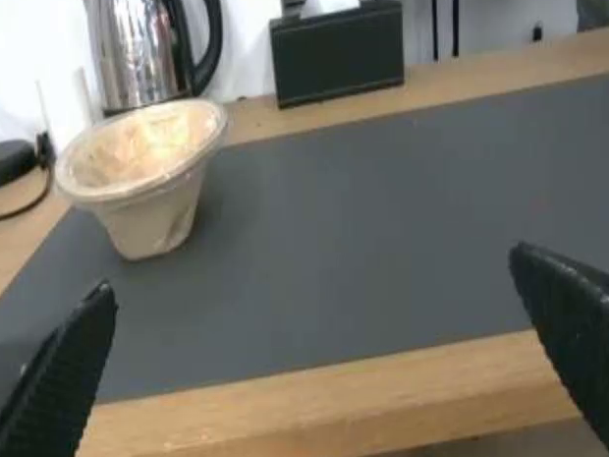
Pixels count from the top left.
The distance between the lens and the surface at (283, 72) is 72.1 centimeters.
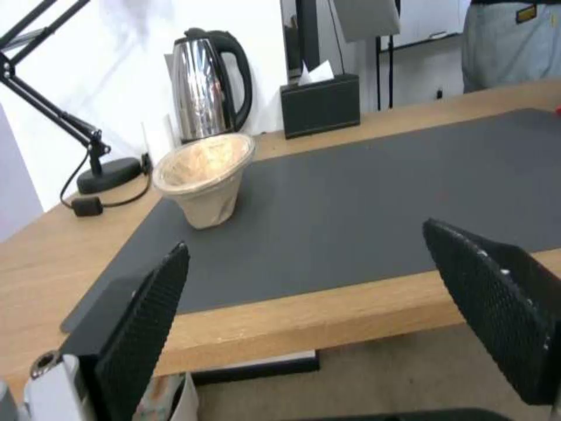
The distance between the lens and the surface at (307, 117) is 72.4 centimeters.
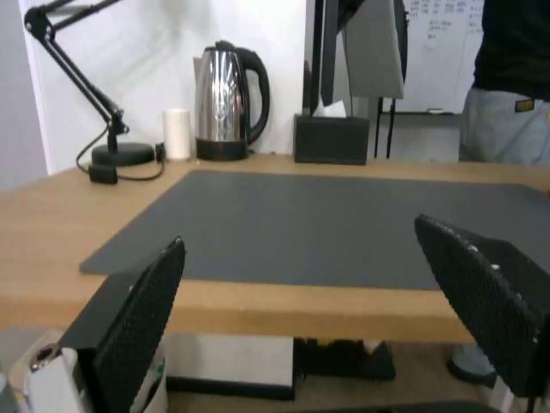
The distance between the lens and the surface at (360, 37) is 175.2 centimeters.
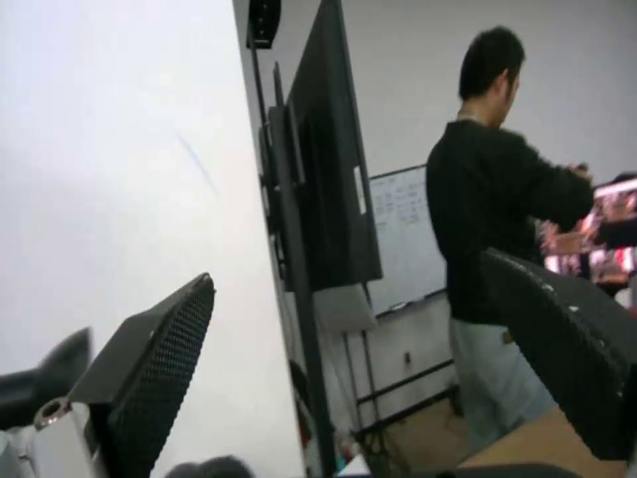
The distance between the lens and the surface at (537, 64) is 309.0 centimeters.
